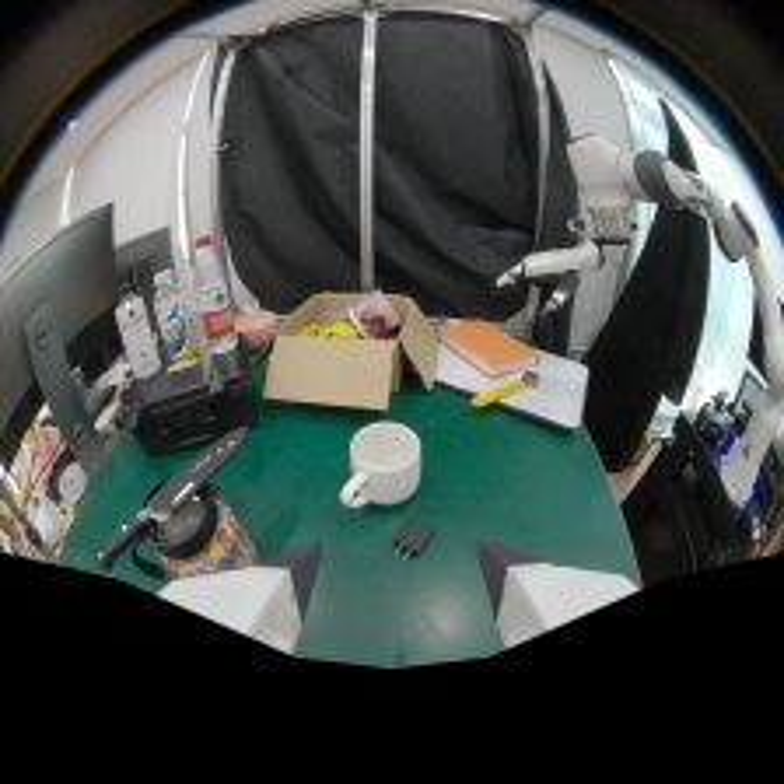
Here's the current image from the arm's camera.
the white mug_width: 0.080 meters.
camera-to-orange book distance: 0.674 meters.
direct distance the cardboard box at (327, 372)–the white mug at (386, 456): 0.197 meters.
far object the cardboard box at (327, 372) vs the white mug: The cardboard box.
